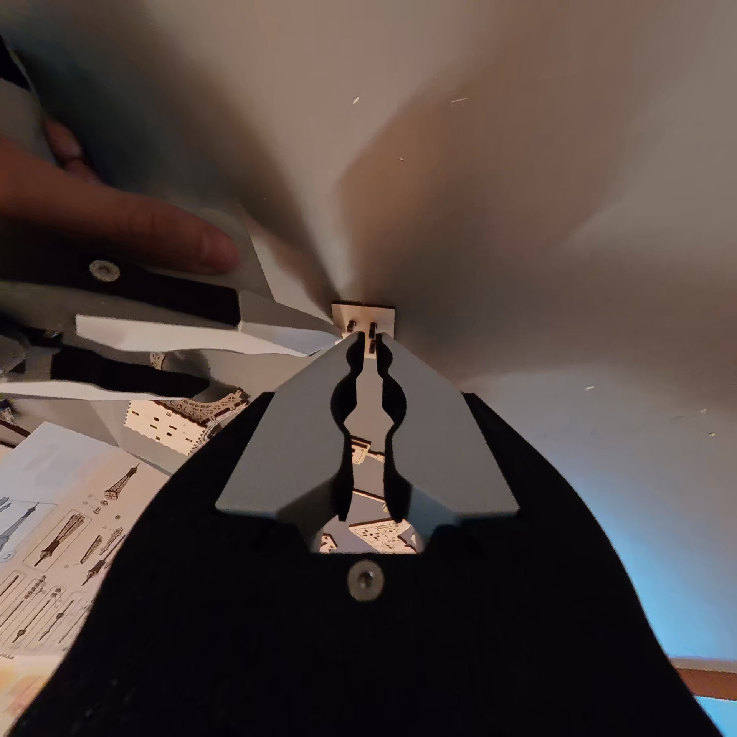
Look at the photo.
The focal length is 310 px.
In this image, the depth of the spot at pixel (510,7) is roughly 86 mm.
Going straight from the spot at pixel (176,149) to the spot at pixel (676,602) covers 511 mm.
The scene depth at the spot at pixel (404,289) is 145 mm.
Looking at the spot at pixel (176,149) and the spot at pixel (736,159), what sits nearer the lens is the spot at pixel (736,159).
The depth of the spot at pixel (676,602) is 294 mm.
Going straight from the spot at pixel (510,7) to the spot at pixel (199,43) covers 98 mm.
The spot at pixel (649,220) lies at roughly 111 mm from the camera.
In this image, the depth of the spot at pixel (199,43) is roughly 103 mm.
